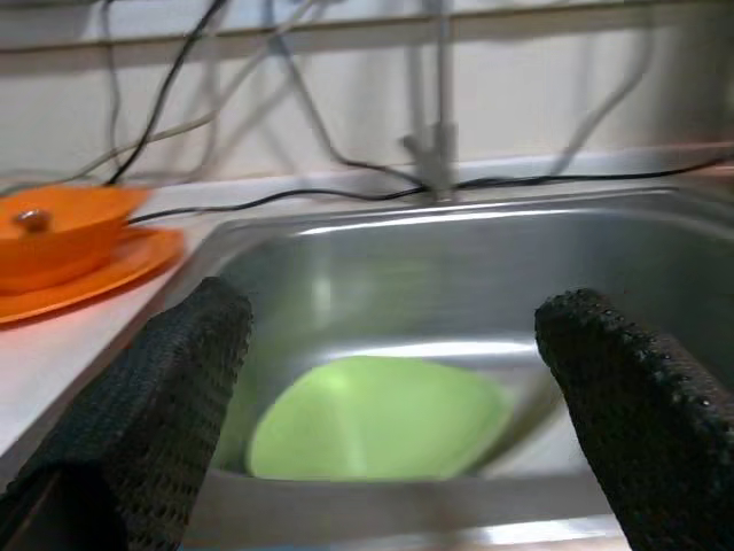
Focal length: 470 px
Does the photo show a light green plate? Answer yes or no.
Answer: yes
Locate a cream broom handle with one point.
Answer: I don't see a cream broom handle.
